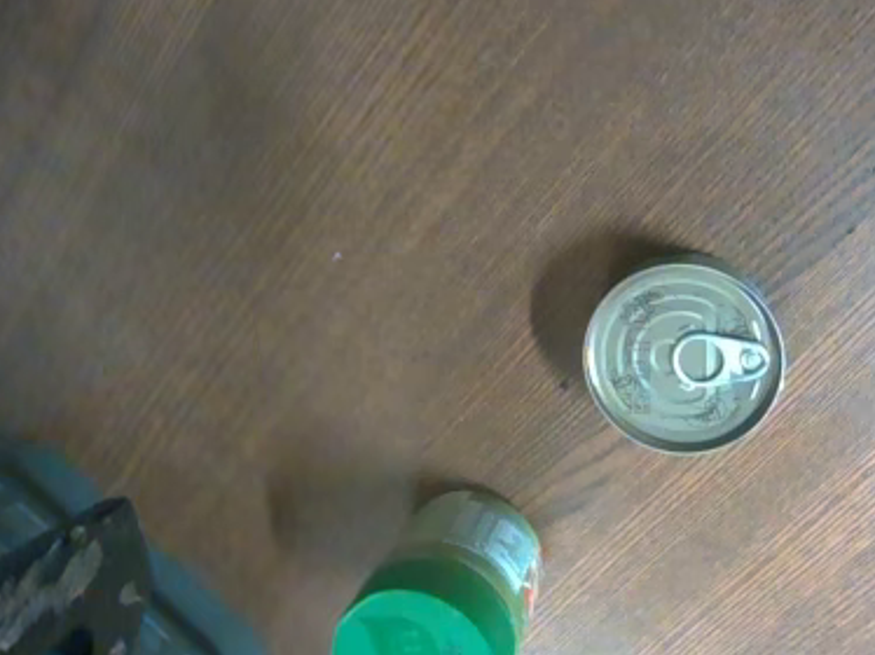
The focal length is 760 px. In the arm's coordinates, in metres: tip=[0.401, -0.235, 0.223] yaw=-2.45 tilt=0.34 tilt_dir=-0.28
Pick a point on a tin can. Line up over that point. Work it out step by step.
Tin can: at (684, 352)
Where the gripper would land: (649, 273)
Offset right in the image ~ 0.014 m
Offset up in the image ~ -0.030 m
Image right, in the arm's axes = (cos(yaw), sin(yaw)) = (cos(-2.45), sin(-2.45)) = (-0.770, -0.638)
Image up, in the arm's axes = (-sin(yaw), cos(yaw)) = (0.638, -0.770)
Move = offset right * image right + offset up * image up = 0.014 * (-0.770, -0.638) + (-0.030) * (0.638, -0.770) = (-0.030, 0.014) m
Target = tip + move = (0.401, -0.235) + (-0.030, 0.014) = (0.371, -0.221) m
Distance to move = sqrt((-0.030)**2 + 0.014**2) = 0.033 m
Lined up to begin with (within 0.02 m)? 0.033 >= 0.02, so no
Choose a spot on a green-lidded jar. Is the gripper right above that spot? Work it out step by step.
Green-lidded jar: at (436, 621)
Where the gripper would land: (649, 273)
Offset right in the image ~ -0.069 m
Offset up in the image ~ -0.123 m
Image right, in the arm's axes = (cos(yaw), sin(yaw)) = (cos(-2.45), sin(-2.45)) = (-0.770, -0.638)
Image up, in the arm's axes = (-sin(yaw), cos(yaw)) = (0.638, -0.770)
Move = offset right * image right + offset up * image up = -0.069 * (-0.770, -0.638) + (-0.123) * (0.638, -0.770) = (-0.025, 0.139) m
Target = tip + move = (0.401, -0.235) + (-0.025, 0.139) = (0.376, -0.096) m
Distance to move = sqrt((-0.025)**2 + 0.139**2) = 0.141 m
Lined up (within 0.02 m)? 0.141 >= 0.02, so no
